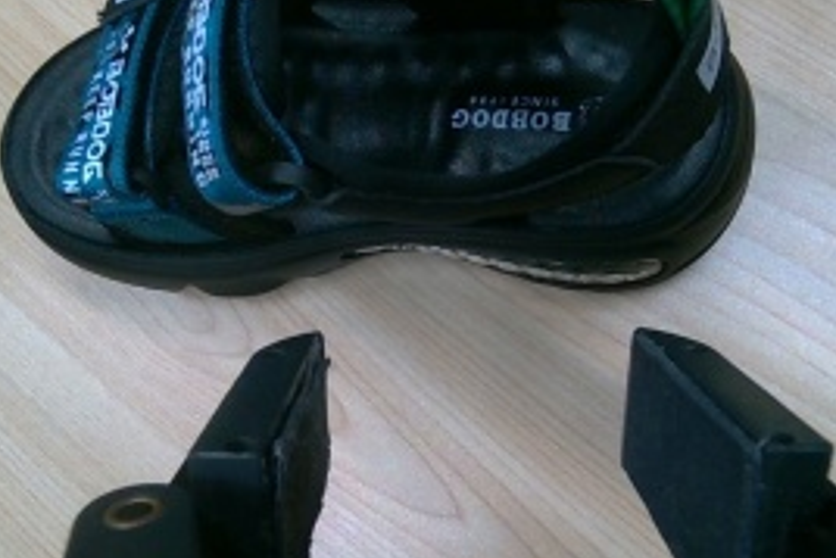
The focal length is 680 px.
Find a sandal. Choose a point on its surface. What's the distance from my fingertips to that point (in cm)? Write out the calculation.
Where the fingertips would meet: pixel (476, 372), depth ≈ 11.2 cm
Sandal: pixel (269, 163), depth ≈ 11.8 cm
Forward = object depth − fingertip depth = 11.8 − 11.2 = 0.6 cm
Right of the fingertips ≈ -3.5 cm
Down from the fingertips ≈ -3.6 cm
Distance = √(forward² + right² + down²) = √(0.6² + (-3.5)² + (-3.6)²) = 5.1 cm
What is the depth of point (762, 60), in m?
0.184
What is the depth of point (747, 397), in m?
0.079
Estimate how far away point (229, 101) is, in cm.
11.5
